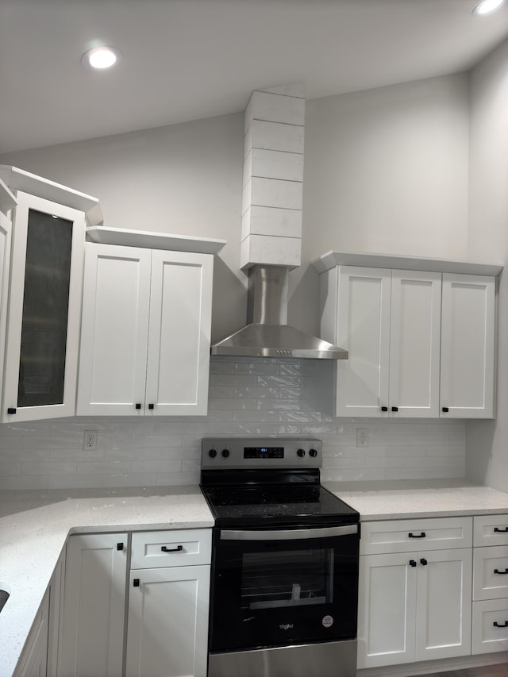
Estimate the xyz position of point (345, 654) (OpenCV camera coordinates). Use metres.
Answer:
(0.46, 1.57, 2.48)

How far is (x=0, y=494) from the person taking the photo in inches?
104

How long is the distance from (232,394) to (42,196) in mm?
1482

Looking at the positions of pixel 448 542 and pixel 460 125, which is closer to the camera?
pixel 448 542

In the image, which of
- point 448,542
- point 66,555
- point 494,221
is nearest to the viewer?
point 66,555

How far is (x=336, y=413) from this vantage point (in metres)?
2.89

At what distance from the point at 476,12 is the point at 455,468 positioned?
273 cm

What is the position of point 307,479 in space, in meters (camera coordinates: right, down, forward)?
(0.32, 0.85, 3.02)

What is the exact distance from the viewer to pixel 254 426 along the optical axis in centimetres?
304

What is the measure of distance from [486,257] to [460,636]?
224 centimetres

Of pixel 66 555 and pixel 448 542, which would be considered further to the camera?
pixel 448 542

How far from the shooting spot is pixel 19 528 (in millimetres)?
2160

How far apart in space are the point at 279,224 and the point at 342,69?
98cm

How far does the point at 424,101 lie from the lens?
339 cm

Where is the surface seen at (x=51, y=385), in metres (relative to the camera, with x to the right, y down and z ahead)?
(-0.96, 0.22, 2.38)

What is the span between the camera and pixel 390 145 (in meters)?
3.34

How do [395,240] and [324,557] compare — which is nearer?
[324,557]

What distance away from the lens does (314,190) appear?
10.5 feet

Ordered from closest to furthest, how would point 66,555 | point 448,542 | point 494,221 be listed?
point 66,555 → point 448,542 → point 494,221

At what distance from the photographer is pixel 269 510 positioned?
8.16 feet

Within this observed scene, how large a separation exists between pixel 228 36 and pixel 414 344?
6.31 ft

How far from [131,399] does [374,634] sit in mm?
1740

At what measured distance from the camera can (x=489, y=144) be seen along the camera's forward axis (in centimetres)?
326
